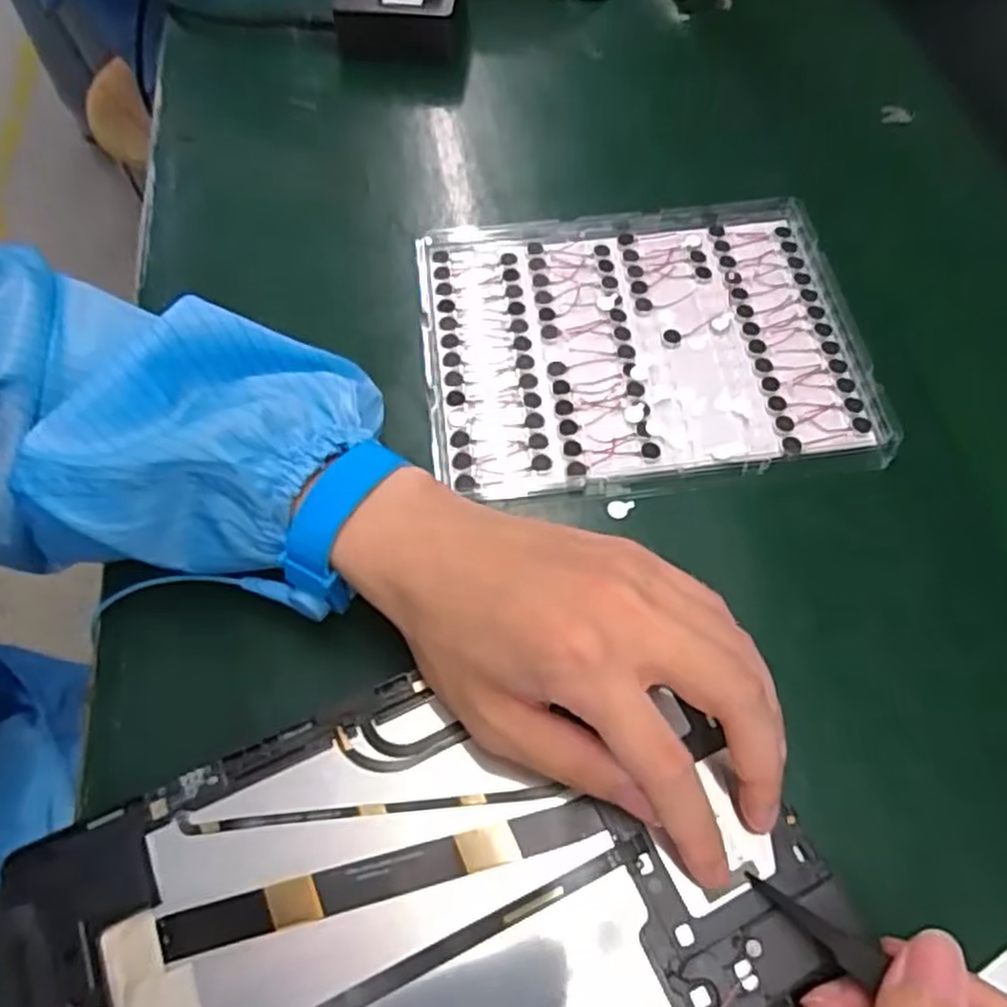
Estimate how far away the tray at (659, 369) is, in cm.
38.3
